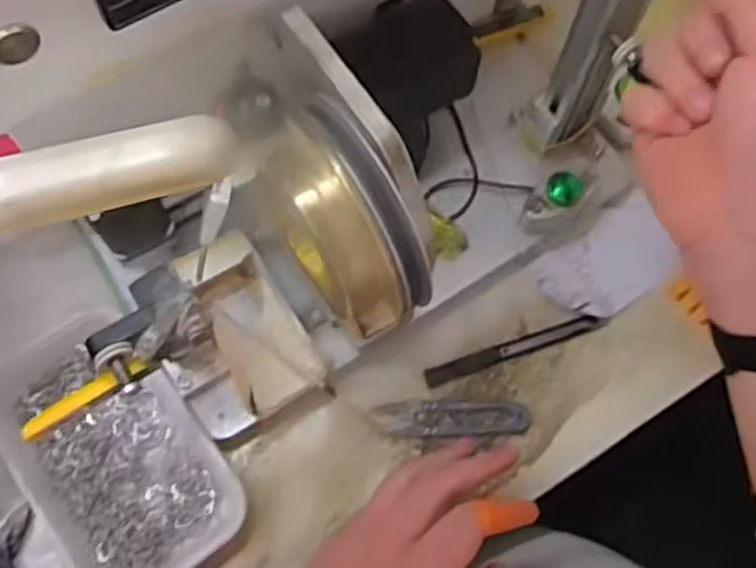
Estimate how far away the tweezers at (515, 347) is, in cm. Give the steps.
Edge pixels: (424, 380), (600, 318)
True span parallel to the image plane: about 12.4 cm
Span in the image = sqrt((600 - 424)^2 + (380 - 318)^2) = 187 px
Focal length: about 760 px
Depth = focal length * true span / span in the image = 760 * 12.4 / 187 = 50.4 cm
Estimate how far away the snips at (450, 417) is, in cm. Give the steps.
Edge pixels: (373, 419), (531, 419)
True span parallel to the image plane: about 10.1 cm
Span in the image = 531 - 373 = 158 px
Depth = focal length * true span / span in the image = 760 * 10.1 / 158 = 48.6 cm
